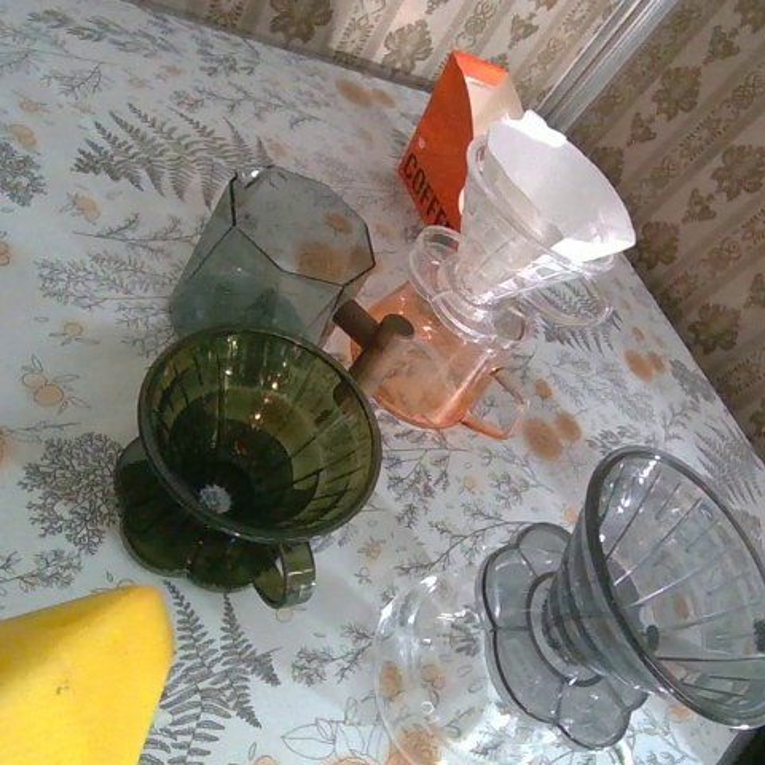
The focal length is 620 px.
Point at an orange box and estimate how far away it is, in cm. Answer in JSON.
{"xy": [475, 94], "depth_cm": 49.6}
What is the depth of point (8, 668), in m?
0.07
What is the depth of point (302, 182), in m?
0.34
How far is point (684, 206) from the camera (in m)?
0.82
